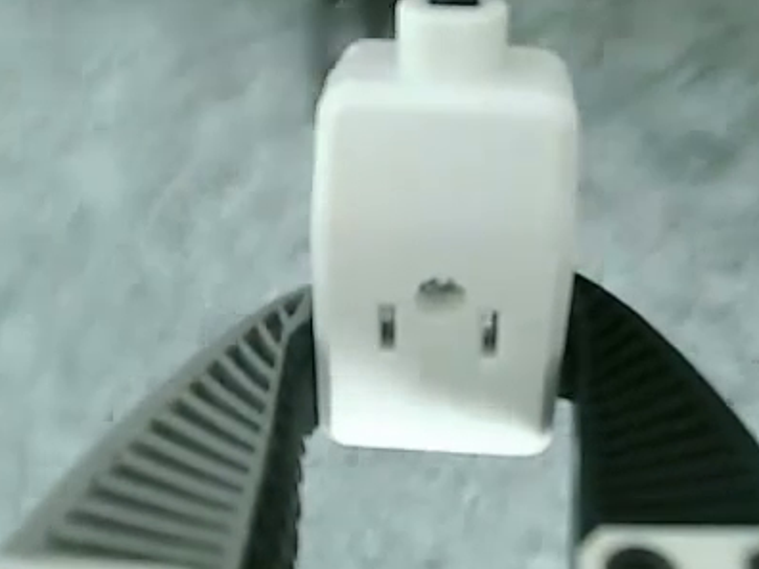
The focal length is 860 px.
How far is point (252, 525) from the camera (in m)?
0.081
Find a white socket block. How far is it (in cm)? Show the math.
Pixel: (441, 217)
Edge pixels: (431, 451), (454, 9)
Apparent span = √((454 − 431)² + (451 − 9)²) = 443 px
Actual span ≈ 5.7 cm
Distance from the camera = focal length × actual span ÷ apparent span = 860 × 5.7 ÷ 443 = 11.1 cm
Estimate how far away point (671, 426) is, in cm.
9.5
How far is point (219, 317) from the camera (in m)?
0.213
